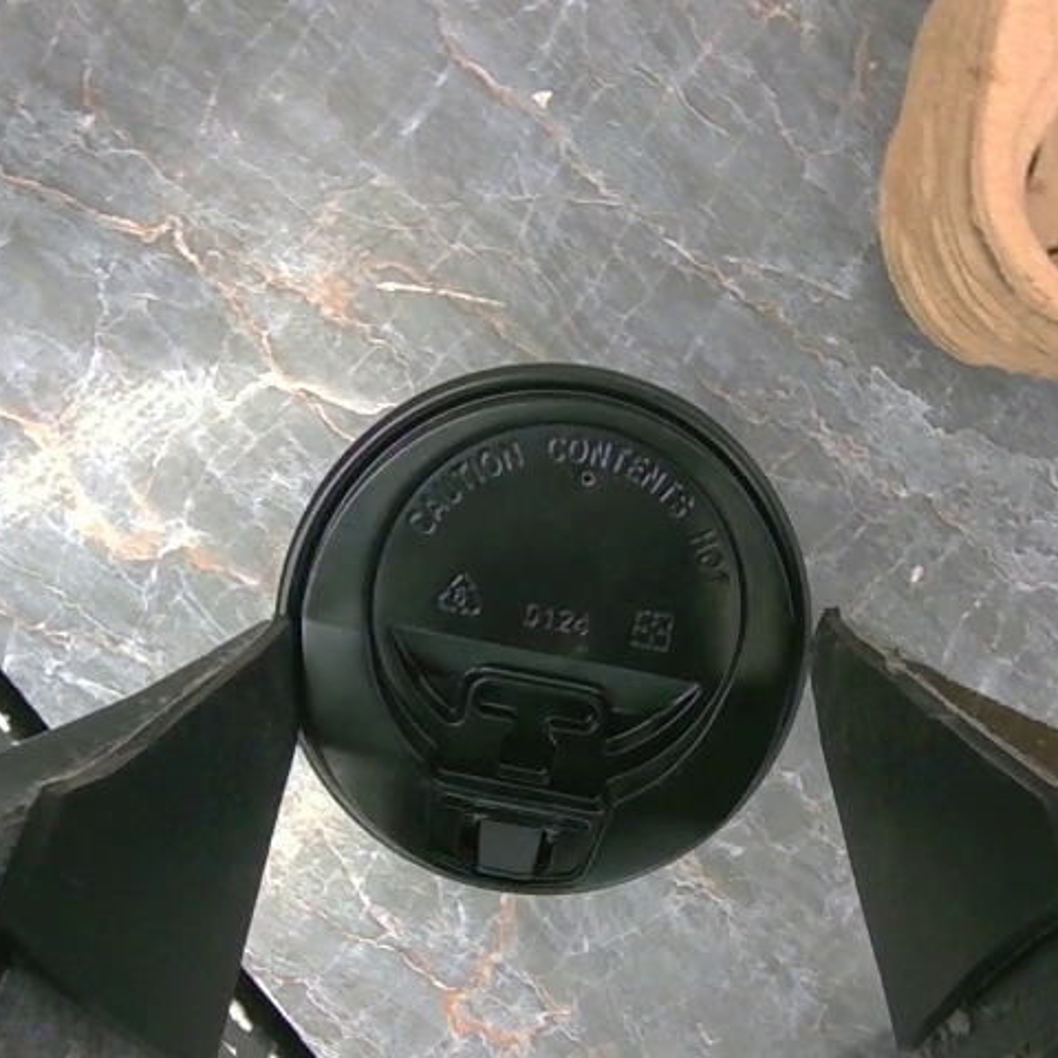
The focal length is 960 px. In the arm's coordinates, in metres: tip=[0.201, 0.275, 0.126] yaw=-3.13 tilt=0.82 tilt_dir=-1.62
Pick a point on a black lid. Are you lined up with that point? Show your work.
Black lid: pixel (547, 605)
Where the gripper would land if lowered vertically: (556, 639)
Gap right in the image: about -0.002 m
Gap up in the image: about 0.006 m
Image right, in the arm's axes = (cos(yaw), sin(yaw)) = (cos(-3.13), sin(-3.13)) = (-1.000, -0.012)
Image up, in the arm's axes = (-sin(yaw), cos(yaw)) = (0.012, -1.000)
Move = gap right * image right + gap up * image up = -0.002 * (-1.000, -0.012) + 0.006 * (0.012, -1.000) = (0.002, -0.006) m
Goal = tip + move = (0.201, 0.275) + (0.002, -0.006) = (0.203, 0.269) m
Length of the move = sqrt(0.002^2 + (-0.006)^2) = 0.006 m
Lined up (within 0.02 m)? 0.006 < 0.02, so yes
